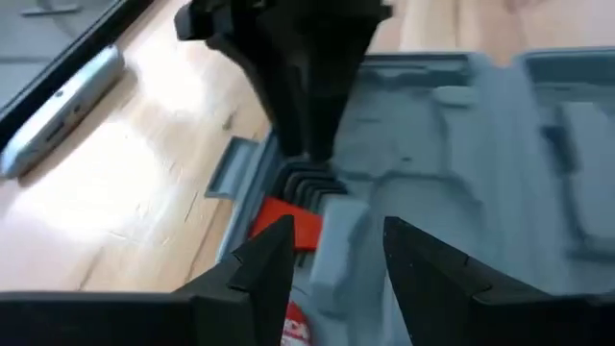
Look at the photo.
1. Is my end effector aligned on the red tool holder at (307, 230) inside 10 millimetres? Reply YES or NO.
NO.
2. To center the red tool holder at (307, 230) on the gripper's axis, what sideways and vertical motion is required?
The gripper should go 0.012 metres left and 0.023 metres down.
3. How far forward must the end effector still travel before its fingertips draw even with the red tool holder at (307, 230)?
Still 0.040 metres.
